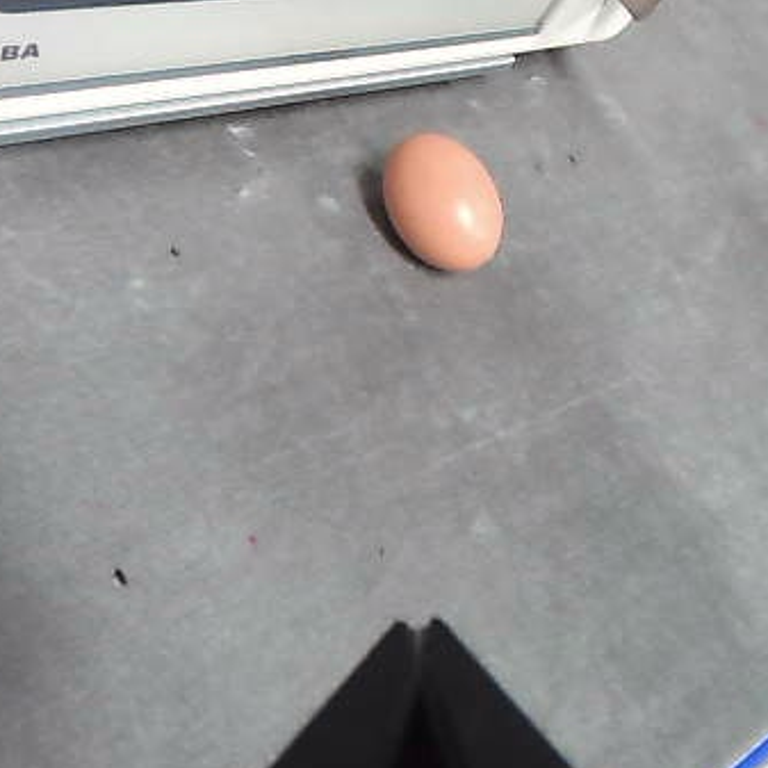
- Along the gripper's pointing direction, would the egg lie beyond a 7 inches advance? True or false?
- True.
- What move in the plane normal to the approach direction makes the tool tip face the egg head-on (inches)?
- You'd go 0.3 inches to the right and 0.1 inches up.
